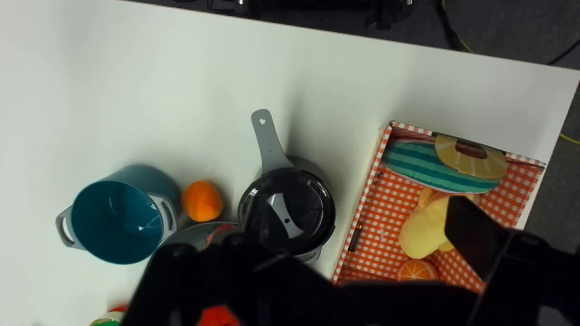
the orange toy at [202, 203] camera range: 44.0 cm
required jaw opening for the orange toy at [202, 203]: 4.9 cm
